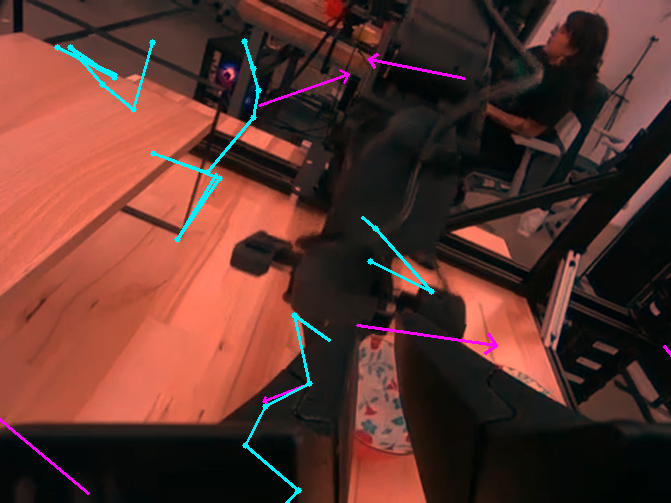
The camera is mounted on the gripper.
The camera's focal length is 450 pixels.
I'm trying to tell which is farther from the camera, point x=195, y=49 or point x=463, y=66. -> point x=195, y=49
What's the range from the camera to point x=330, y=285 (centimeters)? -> about 27.8 centimetres
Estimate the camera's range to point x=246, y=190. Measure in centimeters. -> about 66.2 centimetres
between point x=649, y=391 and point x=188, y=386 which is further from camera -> point x=649, y=391
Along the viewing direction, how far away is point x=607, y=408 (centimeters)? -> about 209.8 centimetres
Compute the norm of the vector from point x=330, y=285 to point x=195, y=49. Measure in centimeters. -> about 382.3 centimetres
